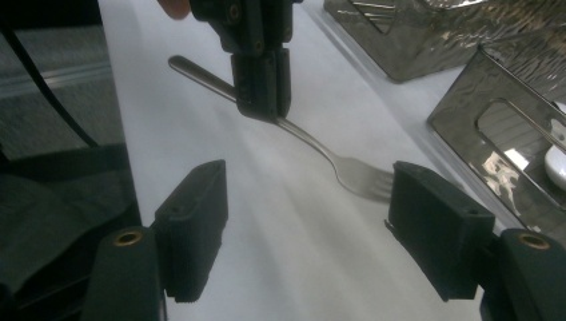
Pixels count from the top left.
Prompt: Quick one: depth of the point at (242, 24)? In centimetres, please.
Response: 12.6 cm

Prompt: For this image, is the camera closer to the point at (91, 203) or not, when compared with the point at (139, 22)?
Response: yes

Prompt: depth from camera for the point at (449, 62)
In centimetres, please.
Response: 29.2 cm

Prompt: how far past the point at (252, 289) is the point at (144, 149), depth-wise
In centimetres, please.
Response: 4.6 cm

